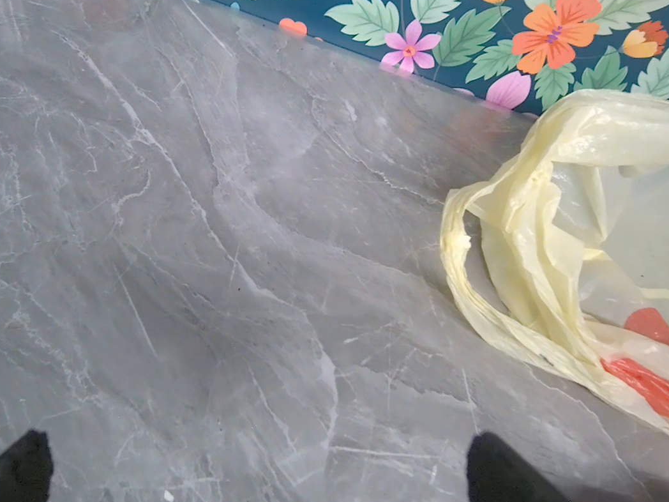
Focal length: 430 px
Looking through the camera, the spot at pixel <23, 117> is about 0.28 m away.
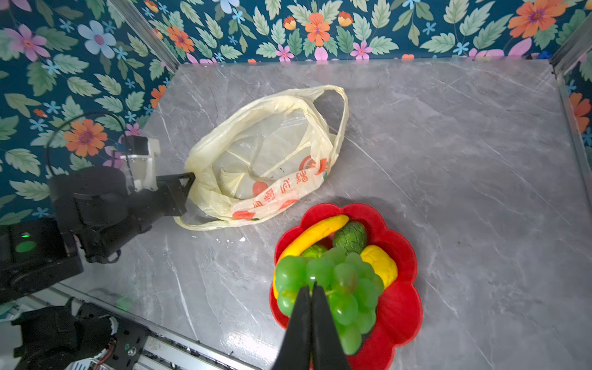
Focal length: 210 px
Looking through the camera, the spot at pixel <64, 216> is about 0.24 m away.
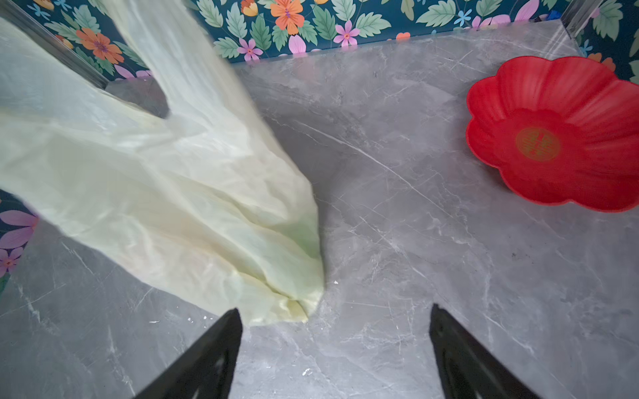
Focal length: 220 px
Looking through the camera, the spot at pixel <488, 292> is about 0.30 m away.
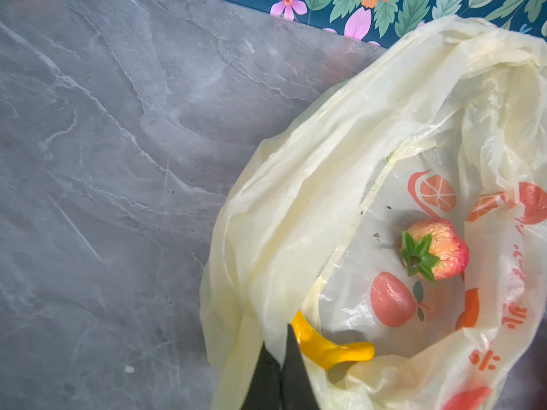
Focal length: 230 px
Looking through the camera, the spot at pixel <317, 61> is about 0.32 m away.
